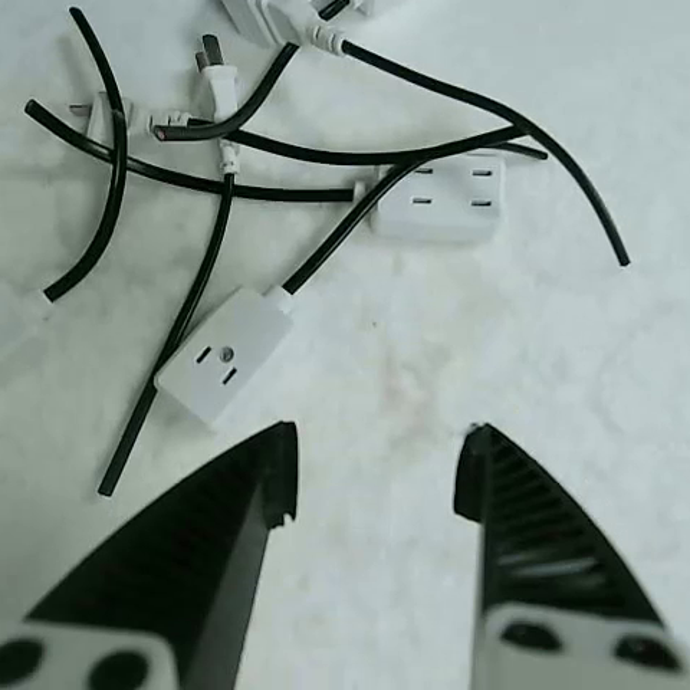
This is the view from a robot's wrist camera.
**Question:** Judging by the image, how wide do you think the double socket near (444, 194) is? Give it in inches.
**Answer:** It's about 1.2 inches across.

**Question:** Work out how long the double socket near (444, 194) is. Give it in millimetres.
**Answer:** It comes to about 44 millimetres.

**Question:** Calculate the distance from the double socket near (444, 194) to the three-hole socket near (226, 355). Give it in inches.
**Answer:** Just about 3.9 inches.

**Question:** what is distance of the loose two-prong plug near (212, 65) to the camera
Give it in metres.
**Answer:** Somewhere near 0.251 metres.

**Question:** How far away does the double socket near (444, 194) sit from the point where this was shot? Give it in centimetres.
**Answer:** Maybe 23.8 centimetres.

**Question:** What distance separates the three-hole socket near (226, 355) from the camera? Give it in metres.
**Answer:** It's 0.228 metres away.

